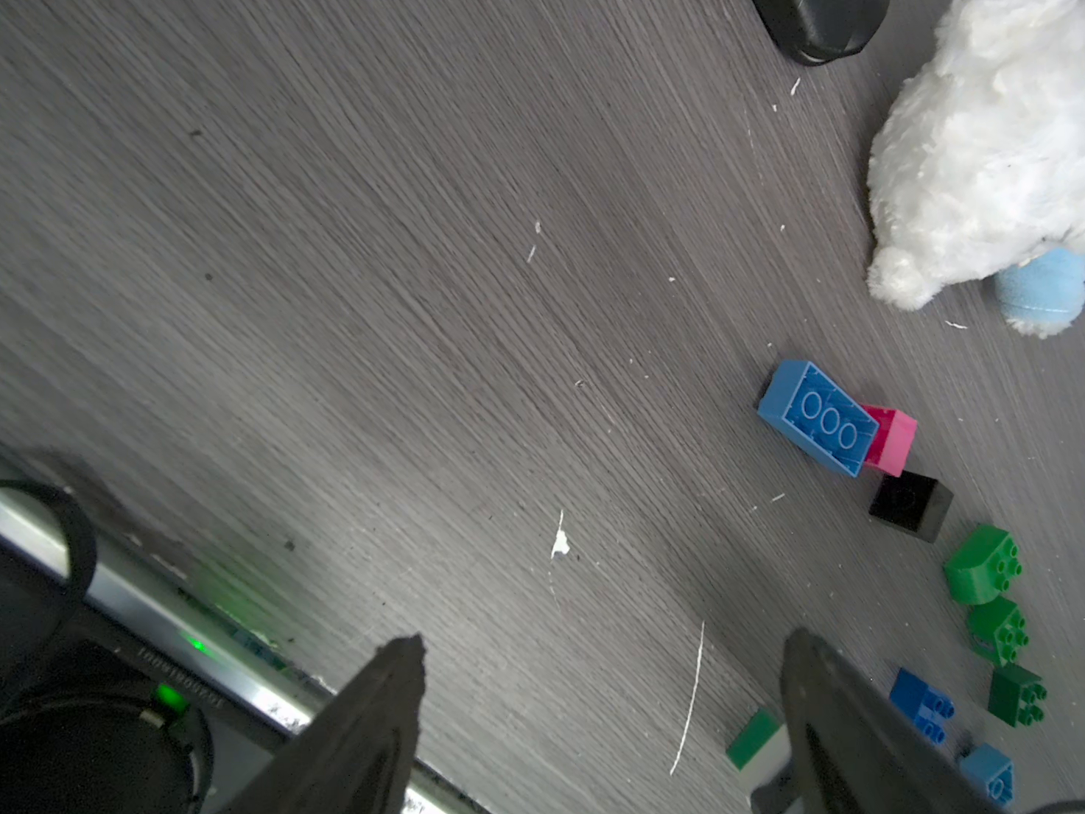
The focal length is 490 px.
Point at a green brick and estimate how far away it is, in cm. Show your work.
Pixel: (985, 567)
Edges: (956, 600), (1011, 536)
Span in pixels = √((1011 - 956)² + (600 - 536)²) = 84 px
Physical span ≈ 5.5 cm
Depth = focal length · physical span / span in pixels = 490 · 5.5 / 84 = 32.1 cm
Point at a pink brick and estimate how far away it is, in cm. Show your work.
Pixel: (887, 457)
Edges: (881, 470), (890, 409)
Span in pixels = √((890 - 881)² + (470 - 409)²) = 62 px
Physical span ≈ 3.1 cm
Depth = focal length · physical span / span in pixels = 490 · 3.1 / 62 = 24.5 cm
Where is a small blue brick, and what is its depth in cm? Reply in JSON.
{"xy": [803, 408], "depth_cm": 24.7}
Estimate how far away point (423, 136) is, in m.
0.188
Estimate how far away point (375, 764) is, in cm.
8.6
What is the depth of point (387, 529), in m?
0.195
